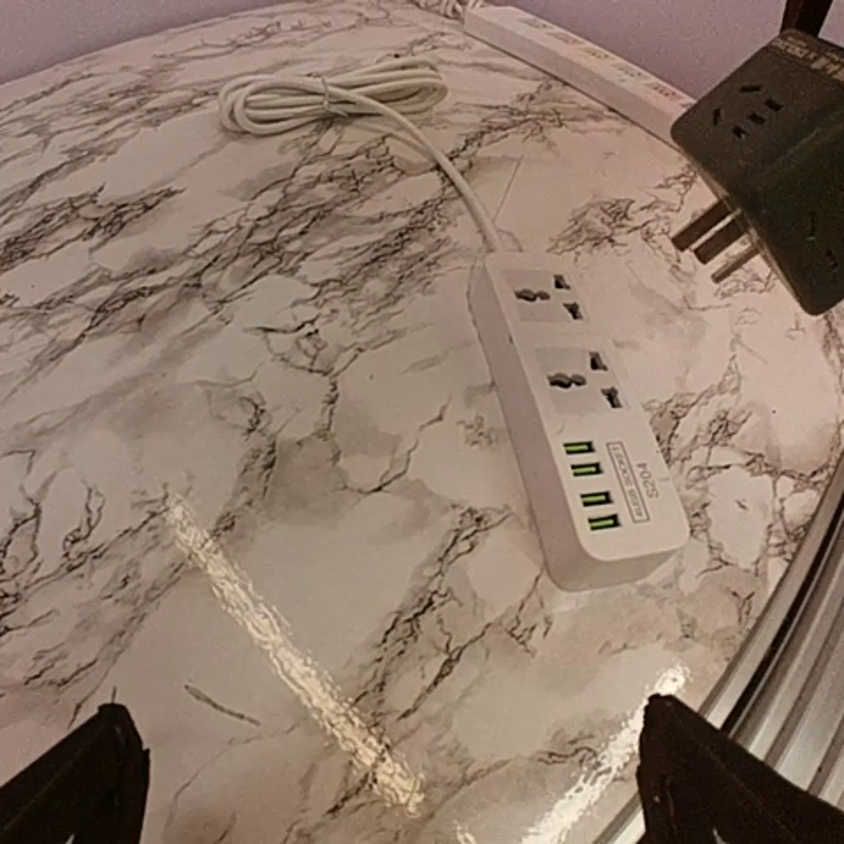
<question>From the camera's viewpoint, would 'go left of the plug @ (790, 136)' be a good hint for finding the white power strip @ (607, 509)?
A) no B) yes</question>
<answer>B)</answer>
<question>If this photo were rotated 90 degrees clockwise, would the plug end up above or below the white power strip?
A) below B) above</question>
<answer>A)</answer>
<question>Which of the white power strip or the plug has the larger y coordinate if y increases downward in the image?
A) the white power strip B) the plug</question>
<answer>A)</answer>
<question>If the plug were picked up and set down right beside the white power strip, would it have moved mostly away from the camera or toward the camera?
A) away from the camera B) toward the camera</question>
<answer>A)</answer>
